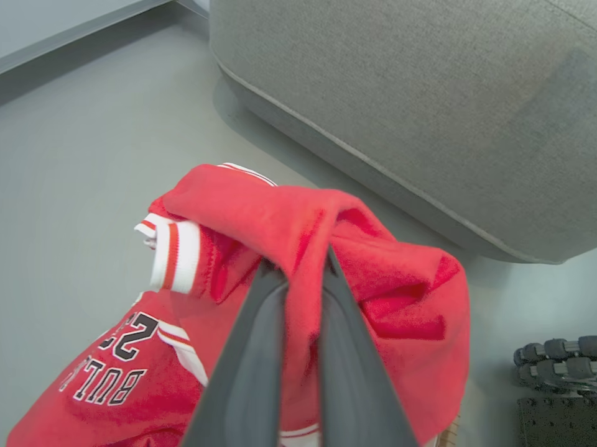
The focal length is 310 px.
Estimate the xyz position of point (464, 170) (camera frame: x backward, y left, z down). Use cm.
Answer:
(-32.4, -17.9, -5.7)

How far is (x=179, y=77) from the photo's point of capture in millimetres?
540

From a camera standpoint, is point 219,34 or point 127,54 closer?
point 219,34

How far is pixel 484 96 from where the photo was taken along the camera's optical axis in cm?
26.9

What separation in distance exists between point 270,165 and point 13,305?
0.379 m

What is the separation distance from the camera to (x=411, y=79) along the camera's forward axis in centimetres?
28.8

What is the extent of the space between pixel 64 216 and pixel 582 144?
57.6cm

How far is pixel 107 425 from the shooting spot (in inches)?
7.33

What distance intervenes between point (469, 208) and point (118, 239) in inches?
17.29

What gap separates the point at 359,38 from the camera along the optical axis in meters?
0.287

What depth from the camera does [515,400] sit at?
0.404 m

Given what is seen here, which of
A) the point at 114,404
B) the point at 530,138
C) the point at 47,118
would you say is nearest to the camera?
the point at 114,404

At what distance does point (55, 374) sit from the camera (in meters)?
0.311

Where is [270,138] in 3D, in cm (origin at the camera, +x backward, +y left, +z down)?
(-51.8, 4.7, -14.8)

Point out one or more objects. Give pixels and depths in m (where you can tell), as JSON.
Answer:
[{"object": "printed garment", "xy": [110, 366], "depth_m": 0.198}, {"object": "striped red garment", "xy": [302, 228]}]

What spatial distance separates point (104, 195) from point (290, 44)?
0.319 m

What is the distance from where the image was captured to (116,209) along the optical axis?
40.6 centimetres

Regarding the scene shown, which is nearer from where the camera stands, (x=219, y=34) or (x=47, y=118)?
(x=219, y=34)
